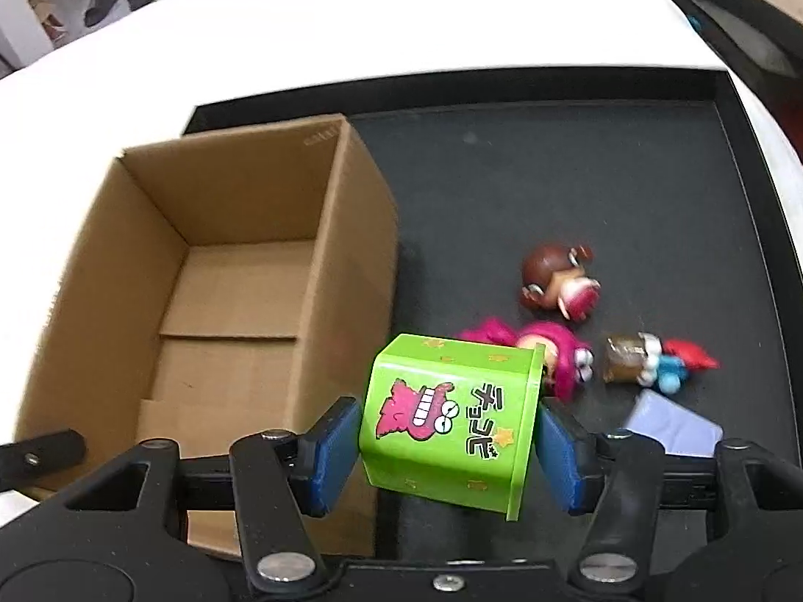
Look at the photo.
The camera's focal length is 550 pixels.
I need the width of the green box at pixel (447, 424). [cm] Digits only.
4.2
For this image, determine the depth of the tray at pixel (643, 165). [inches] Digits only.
13.3
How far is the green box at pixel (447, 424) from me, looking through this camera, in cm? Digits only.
12.8
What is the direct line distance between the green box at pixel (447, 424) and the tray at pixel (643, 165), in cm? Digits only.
26.9
